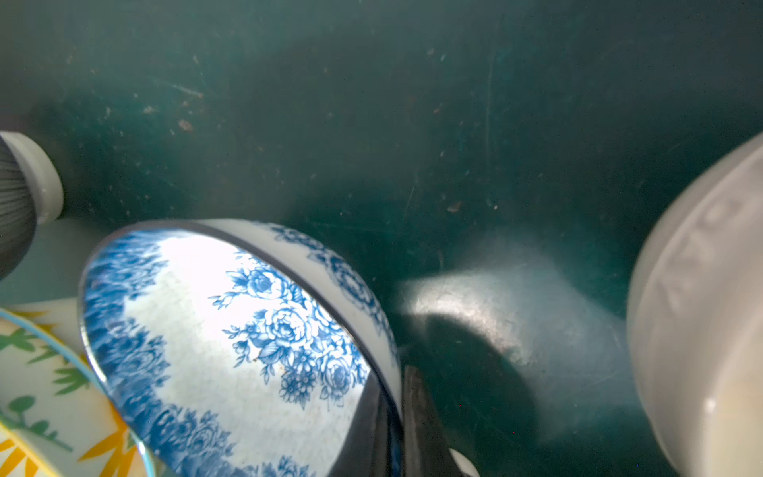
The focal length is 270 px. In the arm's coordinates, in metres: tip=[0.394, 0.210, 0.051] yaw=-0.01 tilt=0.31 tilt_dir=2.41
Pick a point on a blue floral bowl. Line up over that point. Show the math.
Blue floral bowl: pixel (231, 330)
Going straight down, the gripper lands at: (403, 326)
Gap right in the image ≈ -0.076 m
Gap up in the image ≈ 0.001 m
Image right, in the arm's axes = (cos(yaw), sin(yaw)) = (cos(-0.01), sin(-0.01)) = (1.000, -0.010)
Image up, in the arm's axes = (-sin(yaw), cos(yaw)) = (0.010, 1.000)
Move = gap right · image right + gap up · image up = -0.076 · (1.000, -0.010) + 0.001 · (0.010, 1.000) = (-0.076, 0.002) m
New position = tip + move = (0.394, 0.210) + (-0.076, 0.002) = (0.318, 0.212) m
Distance to move = √((-0.076)² + 0.002²) = 0.076 m
Lined up already (within 0.02 m)? 0.076 ≥ 0.02, so no
